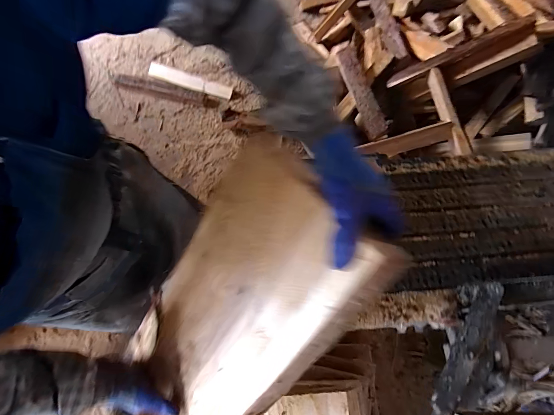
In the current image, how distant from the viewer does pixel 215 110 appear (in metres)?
1.69

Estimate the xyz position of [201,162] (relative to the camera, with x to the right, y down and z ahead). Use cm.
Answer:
(-38.5, -22.5, 156.4)

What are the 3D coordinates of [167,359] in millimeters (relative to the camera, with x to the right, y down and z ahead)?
(-197, 275, 536)

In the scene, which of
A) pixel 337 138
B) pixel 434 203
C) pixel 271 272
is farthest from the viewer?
pixel 434 203

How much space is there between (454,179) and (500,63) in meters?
0.97

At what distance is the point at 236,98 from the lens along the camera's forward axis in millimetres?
1754

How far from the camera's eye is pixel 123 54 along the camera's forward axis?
5.851ft

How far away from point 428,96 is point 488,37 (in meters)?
0.33

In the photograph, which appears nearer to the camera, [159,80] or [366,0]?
[159,80]

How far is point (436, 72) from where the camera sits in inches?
53.55

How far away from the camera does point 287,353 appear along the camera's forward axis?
14.66 inches

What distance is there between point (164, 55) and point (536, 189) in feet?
6.31

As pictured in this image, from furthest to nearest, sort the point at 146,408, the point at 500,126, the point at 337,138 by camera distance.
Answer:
the point at 500,126 > the point at 146,408 > the point at 337,138

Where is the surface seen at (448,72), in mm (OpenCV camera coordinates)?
(732, -576, 1327)

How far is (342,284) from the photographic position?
330 mm

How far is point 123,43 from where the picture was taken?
1802mm

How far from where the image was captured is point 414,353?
122.2 centimetres

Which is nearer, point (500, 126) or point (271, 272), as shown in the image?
point (271, 272)

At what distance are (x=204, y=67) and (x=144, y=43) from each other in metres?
0.36

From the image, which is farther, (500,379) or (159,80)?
(159,80)

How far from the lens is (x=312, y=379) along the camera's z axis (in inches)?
33.08

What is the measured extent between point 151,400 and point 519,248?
2.266 feet

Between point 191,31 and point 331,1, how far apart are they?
218.2 cm
